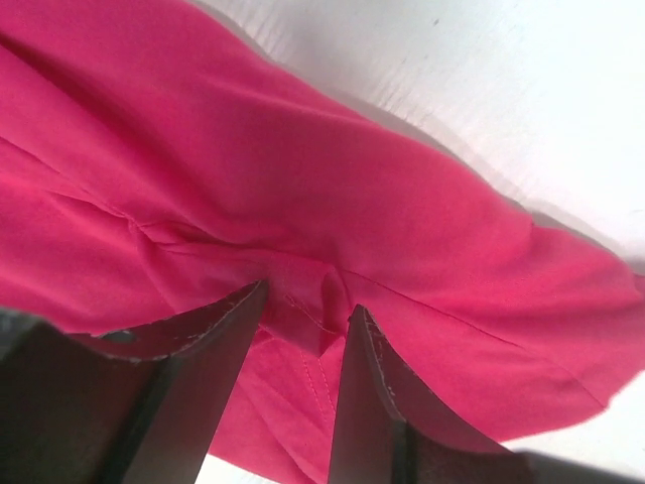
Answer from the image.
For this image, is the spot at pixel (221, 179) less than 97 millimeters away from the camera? no
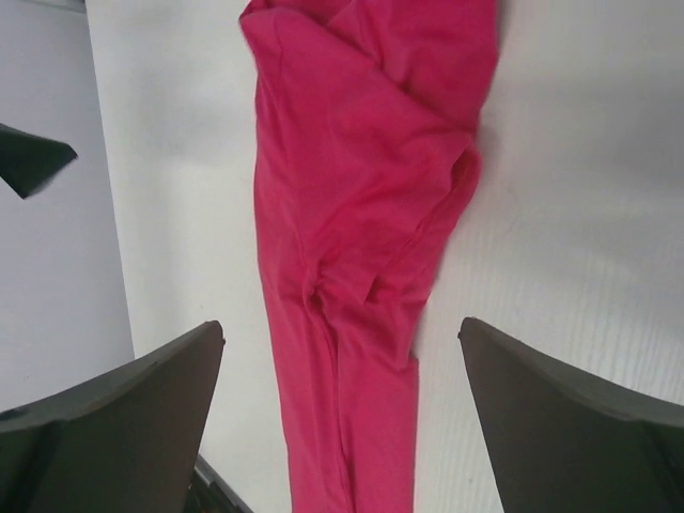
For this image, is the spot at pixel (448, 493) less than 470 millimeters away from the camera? yes
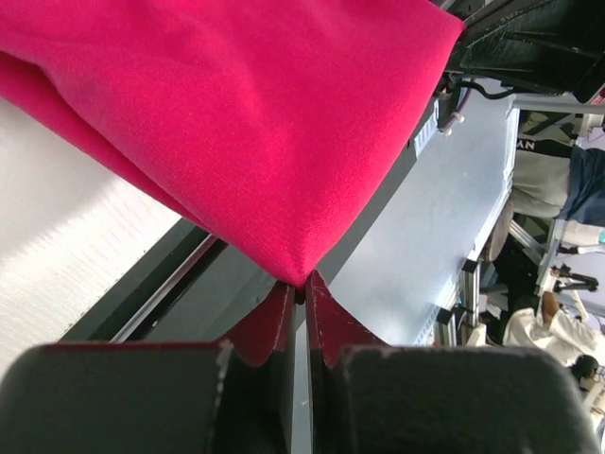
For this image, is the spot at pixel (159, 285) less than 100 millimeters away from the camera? no
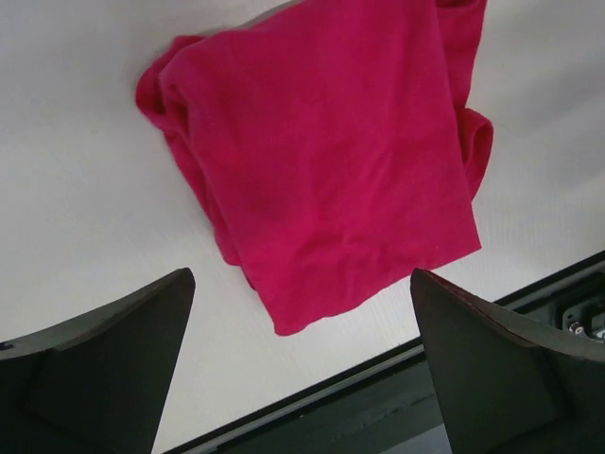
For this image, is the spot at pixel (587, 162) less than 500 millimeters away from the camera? yes
